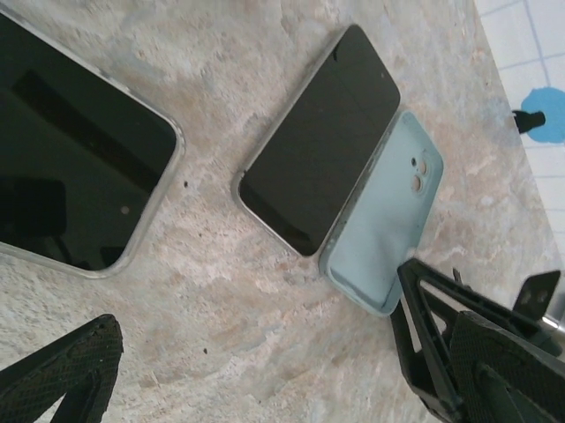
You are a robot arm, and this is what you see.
Seen from the camera, point column 24, row 373 lies at a depth of 6.3 cm.
The estimated depth of point column 263, row 346 from the camera is 20.3 cm.
Relative to the camera, point column 523, row 303 is deeper than point column 49, row 381 by 17.9 cm.
Relative to the camera, point column 322, row 152 sits at a depth of 21.3 cm.
The estimated depth of point column 128, row 346 from the camera is 15.6 cm.
The distance between the lens and point column 81, row 309 is 14.4 cm.
The Euclidean distance from point column 24, row 373 to point column 322, row 152 measures 17.9 cm.
